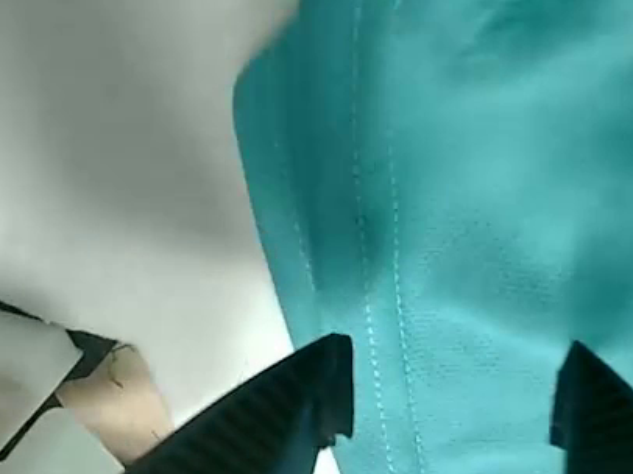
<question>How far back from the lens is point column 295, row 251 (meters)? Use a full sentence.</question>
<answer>The distance between the lens and point column 295, row 251 is 0.135 meters.</answer>
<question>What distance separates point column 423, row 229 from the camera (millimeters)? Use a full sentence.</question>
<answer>Point column 423, row 229 has a depth from the camera of 126 millimeters.</answer>
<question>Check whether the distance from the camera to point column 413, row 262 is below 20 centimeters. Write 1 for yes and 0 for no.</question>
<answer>1</answer>
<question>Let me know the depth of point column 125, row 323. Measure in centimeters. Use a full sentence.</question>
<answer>Measured from the camera, point column 125, row 323 is 15.1 centimeters away.</answer>
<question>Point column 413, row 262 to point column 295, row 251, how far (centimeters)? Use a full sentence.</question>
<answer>The vector from point column 413, row 262 to point column 295, row 251 has a length of 2.3 centimeters.</answer>
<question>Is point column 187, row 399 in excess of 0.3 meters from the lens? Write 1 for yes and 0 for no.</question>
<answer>0</answer>
